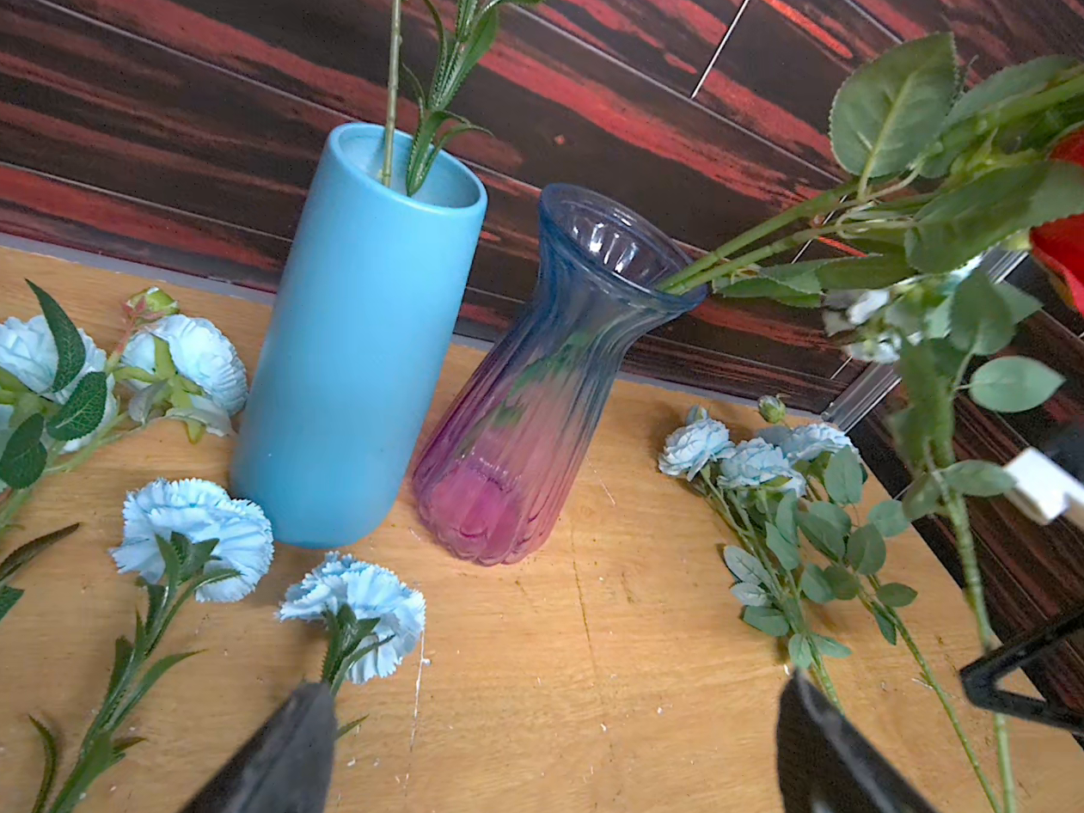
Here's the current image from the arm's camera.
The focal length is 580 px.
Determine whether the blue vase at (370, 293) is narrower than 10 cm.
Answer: Yes
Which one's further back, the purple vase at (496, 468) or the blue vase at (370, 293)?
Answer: The purple vase
